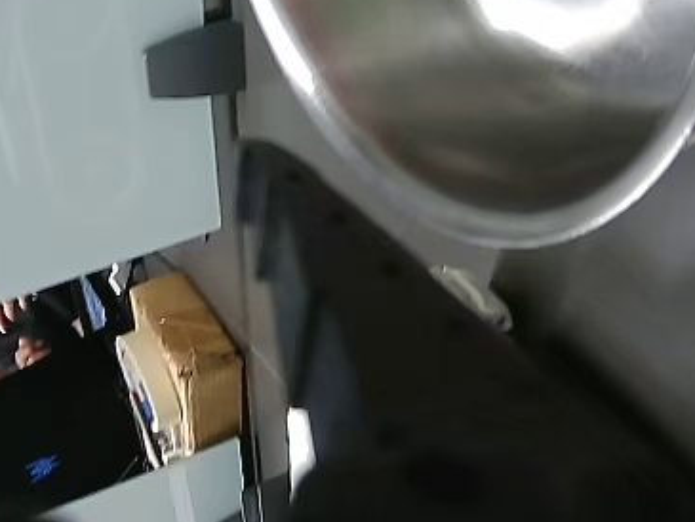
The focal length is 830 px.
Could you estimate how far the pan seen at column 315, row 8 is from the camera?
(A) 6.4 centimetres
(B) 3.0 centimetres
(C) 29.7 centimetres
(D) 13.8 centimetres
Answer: (C)
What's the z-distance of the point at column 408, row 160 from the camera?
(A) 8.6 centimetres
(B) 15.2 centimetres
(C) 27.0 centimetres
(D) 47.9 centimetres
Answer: (C)
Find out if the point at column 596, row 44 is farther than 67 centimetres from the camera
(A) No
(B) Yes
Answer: (A)
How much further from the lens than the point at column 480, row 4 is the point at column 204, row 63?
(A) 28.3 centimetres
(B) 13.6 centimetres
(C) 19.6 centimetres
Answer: (C)
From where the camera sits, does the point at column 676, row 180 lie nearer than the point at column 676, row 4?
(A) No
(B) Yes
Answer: (A)
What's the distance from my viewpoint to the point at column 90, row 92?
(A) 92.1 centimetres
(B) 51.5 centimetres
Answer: (B)
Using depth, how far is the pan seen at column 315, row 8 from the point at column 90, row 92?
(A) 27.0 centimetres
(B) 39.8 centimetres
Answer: (A)
